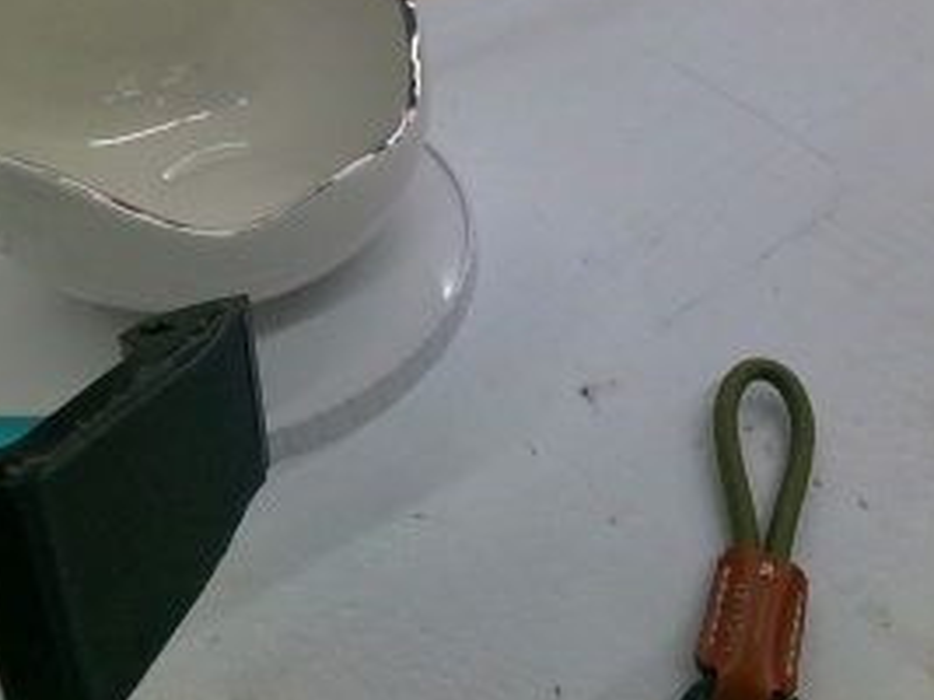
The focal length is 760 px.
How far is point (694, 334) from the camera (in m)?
0.263
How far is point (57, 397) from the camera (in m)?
0.218
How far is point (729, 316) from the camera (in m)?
0.268
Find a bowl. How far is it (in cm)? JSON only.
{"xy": [162, 43], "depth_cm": 25.1}
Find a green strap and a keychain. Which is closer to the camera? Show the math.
Green strap: at (764, 369), depth ≈ 24.1 cm
Keychain: at (750, 645), depth ≈ 18.1 cm
Comparison: 18.1 < 24.1
Closer to the camera: keychain
